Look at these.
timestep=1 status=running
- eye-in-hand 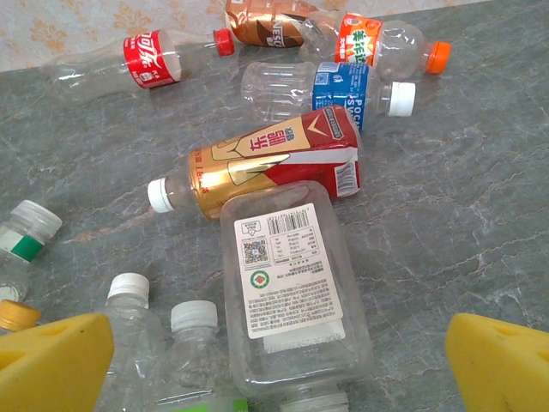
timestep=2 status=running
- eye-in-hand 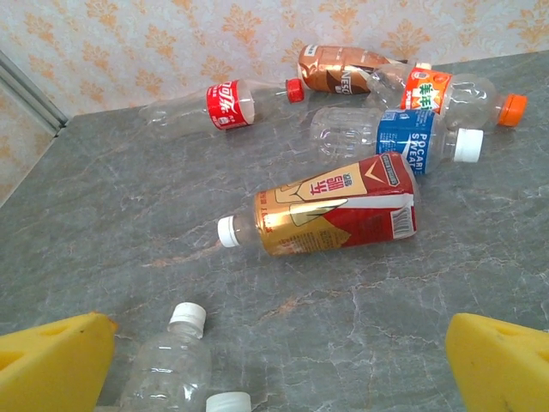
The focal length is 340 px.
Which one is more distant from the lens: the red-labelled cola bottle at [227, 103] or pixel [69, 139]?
pixel [69, 139]
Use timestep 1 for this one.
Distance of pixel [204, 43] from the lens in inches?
16.4 inches
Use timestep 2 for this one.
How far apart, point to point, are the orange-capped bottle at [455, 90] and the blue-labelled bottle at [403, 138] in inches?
3.4 inches
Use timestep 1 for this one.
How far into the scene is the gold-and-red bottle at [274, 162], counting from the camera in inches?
10.3 inches
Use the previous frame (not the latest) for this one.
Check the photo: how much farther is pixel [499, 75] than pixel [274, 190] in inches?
3.5 inches
